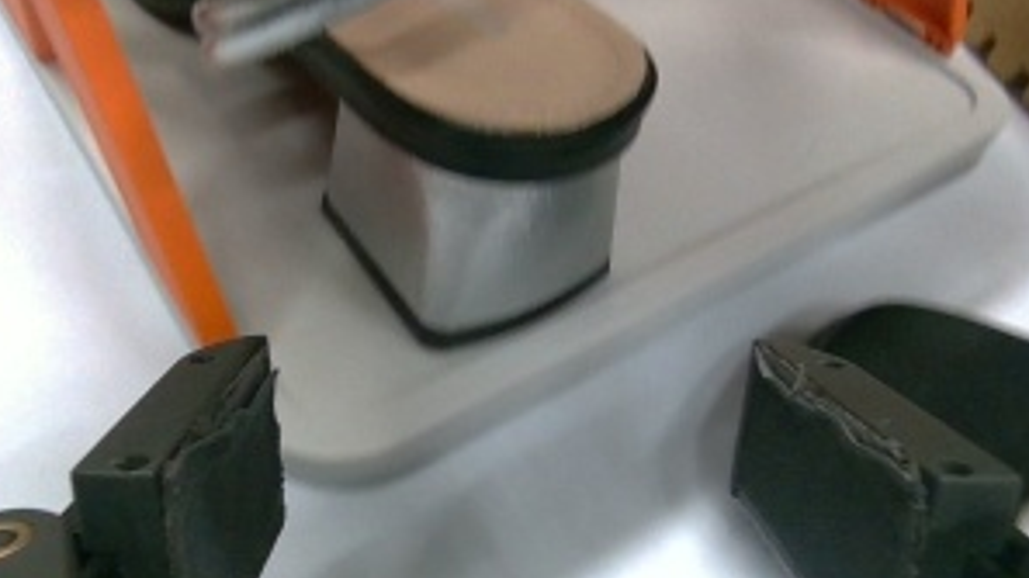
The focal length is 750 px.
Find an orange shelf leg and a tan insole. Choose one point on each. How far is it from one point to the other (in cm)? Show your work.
Orange shelf leg: at (60, 19), depth ≈ 11.7 cm
Tan insole: at (507, 60), depth ≈ 12.7 cm
Difference across the image ≈ 7.1 cm
Depth difference = 12.7 − 11.7 = 1.0 cm
Total distance = √(difference across the image² + depth difference²) = √(7.1² + 1.0²) = 7.2 cm
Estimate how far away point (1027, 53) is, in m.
0.233
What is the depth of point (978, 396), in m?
0.151
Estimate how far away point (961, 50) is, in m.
0.253
